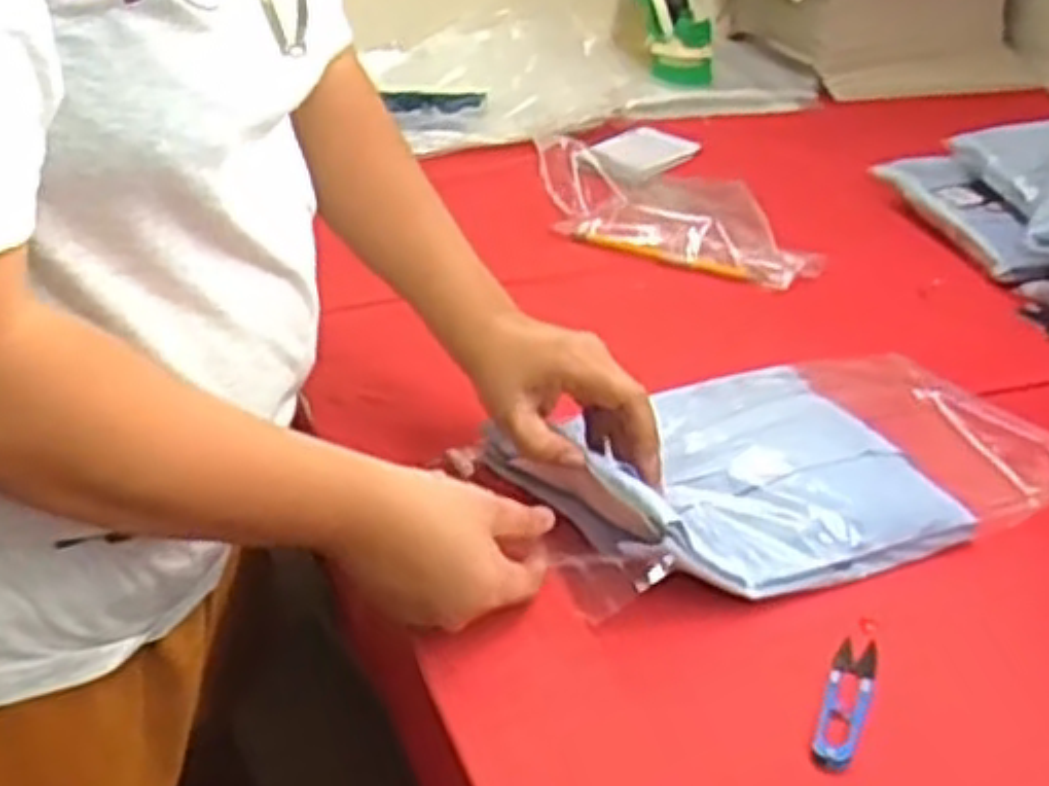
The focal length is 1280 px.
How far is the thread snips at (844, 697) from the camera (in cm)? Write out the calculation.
Edge pixels: (869, 637), (835, 772)
True size ≈ 7.4 cm
Size in the image = √((869 - 835)² + (772 - 637)²) = 139 px
Distance = focal length × true size / size in the image = 1280 × 7.4 / 139 = 68.1 cm
